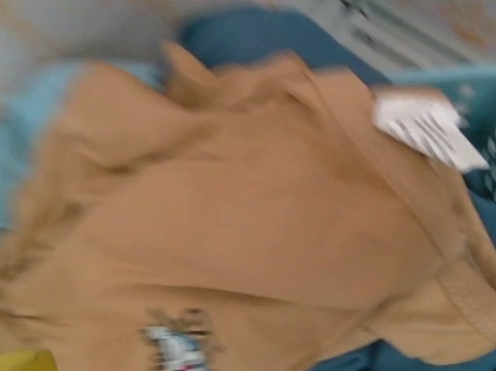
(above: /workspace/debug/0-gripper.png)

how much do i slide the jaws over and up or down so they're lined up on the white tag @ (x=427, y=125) 43 mm to the right and 31 mm up.
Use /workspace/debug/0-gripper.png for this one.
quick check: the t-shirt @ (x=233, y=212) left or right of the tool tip Left.
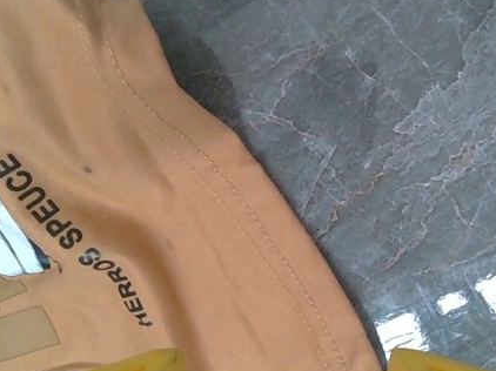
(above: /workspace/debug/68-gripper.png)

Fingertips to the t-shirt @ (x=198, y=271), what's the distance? 83 mm.
